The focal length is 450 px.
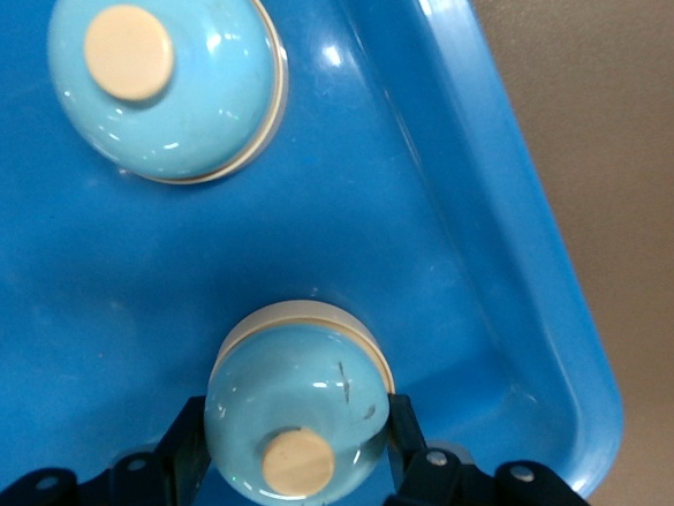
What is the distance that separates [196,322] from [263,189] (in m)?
0.055

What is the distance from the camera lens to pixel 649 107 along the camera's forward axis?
146 mm

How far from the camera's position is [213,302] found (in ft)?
0.522

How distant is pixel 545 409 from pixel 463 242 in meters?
0.061

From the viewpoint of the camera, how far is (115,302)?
159 mm

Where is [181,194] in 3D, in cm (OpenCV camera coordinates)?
(-5.3, -2.0, 14.9)

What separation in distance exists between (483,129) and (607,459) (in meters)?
0.107

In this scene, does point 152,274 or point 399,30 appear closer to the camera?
point 399,30

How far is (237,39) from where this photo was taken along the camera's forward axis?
0.107m

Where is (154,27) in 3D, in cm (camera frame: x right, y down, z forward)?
(-4.0, -4.9, 9.5)

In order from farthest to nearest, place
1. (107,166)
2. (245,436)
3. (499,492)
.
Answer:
(107,166) → (245,436) → (499,492)

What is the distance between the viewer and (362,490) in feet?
0.553

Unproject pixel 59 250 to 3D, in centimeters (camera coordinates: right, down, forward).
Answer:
(-9.8, -0.1, 15.4)

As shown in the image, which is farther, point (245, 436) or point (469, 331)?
point (469, 331)

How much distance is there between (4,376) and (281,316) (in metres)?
0.113

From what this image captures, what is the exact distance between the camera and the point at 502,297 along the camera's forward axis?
0.139m

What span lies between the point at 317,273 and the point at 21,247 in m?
0.105

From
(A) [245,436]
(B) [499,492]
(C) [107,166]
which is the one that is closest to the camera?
(B) [499,492]

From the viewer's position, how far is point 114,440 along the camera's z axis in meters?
0.173

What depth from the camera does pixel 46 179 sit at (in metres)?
0.148

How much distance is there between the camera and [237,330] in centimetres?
15.1

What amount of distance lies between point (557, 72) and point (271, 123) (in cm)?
9.3

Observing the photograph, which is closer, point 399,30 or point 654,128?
point 399,30
